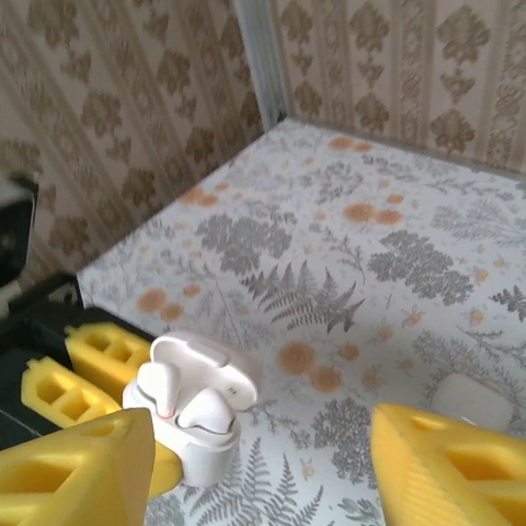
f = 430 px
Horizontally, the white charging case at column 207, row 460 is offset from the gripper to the left.
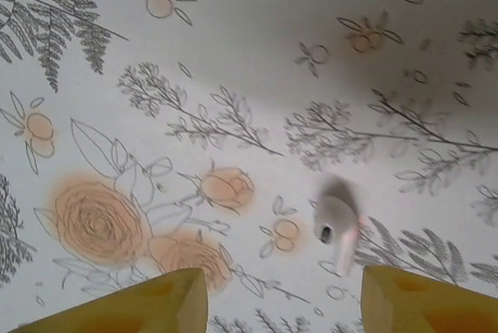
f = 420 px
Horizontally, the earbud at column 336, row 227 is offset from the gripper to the right.
